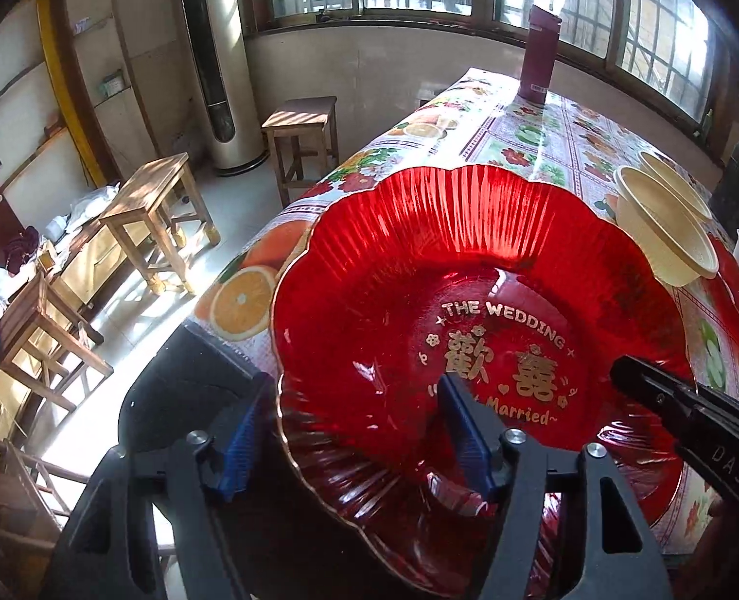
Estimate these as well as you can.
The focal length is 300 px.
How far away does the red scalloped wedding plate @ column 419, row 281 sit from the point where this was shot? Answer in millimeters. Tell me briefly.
150 millimeters, roughly.

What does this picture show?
A shiny red scalloped plate with gold wedding lettering is in front of a gripper, beside a table with a fruit-and-flower patterned cloth, with wooden stools in the room behind.

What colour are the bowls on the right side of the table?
Cream or pale yellow

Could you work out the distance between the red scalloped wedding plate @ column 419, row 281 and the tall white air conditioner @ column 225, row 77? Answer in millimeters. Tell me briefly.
Close to 1723 millimeters.

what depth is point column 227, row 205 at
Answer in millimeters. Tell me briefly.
Somewhere near 1422 millimeters.

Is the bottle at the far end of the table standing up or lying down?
The bottle is standing upright.

